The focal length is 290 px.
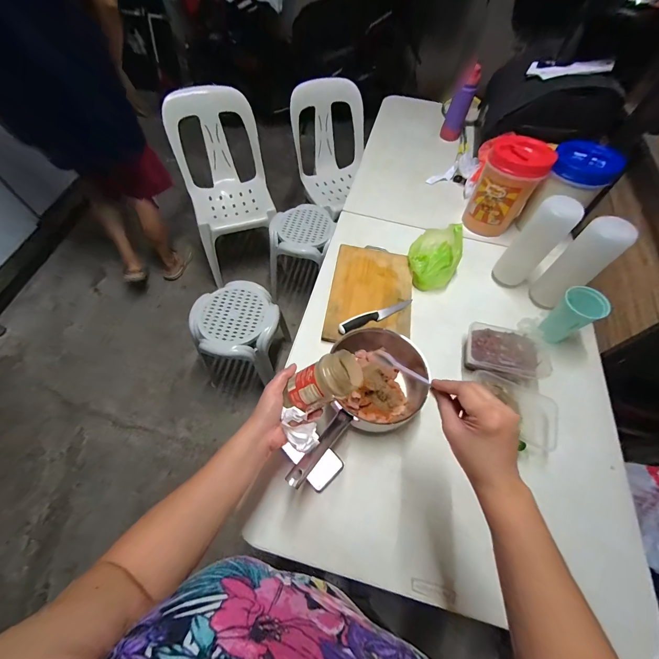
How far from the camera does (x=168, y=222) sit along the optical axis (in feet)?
4.812

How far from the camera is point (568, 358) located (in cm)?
71.5

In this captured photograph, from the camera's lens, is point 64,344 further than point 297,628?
Yes

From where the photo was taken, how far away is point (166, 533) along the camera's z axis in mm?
331

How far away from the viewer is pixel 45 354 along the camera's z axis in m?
1.365

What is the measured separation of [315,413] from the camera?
47.6 cm

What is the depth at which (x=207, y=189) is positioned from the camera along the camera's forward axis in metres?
1.413

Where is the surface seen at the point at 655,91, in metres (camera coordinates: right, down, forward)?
(0.848, -0.619, 0.763)

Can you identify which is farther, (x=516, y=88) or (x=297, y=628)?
(x=516, y=88)

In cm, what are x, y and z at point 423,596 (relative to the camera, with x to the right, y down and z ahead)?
(15.6, 44.6, 49.1)

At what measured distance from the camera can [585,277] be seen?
66.1cm

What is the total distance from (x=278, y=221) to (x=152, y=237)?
0.658 m

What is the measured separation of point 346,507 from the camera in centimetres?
55.4

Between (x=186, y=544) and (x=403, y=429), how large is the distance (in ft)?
1.351

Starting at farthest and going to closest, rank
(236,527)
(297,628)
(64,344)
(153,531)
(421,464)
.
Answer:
(64,344)
(421,464)
(236,527)
(153,531)
(297,628)

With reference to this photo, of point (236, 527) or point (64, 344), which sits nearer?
point (236, 527)

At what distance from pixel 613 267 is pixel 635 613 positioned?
0.749m

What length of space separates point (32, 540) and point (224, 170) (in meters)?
1.639

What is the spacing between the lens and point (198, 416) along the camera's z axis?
1.280 metres

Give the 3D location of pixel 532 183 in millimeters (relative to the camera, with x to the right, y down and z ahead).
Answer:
(541, -389, 783)

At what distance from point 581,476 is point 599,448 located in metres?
0.076

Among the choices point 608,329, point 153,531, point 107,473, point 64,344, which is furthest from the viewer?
point 64,344

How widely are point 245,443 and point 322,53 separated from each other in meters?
2.452
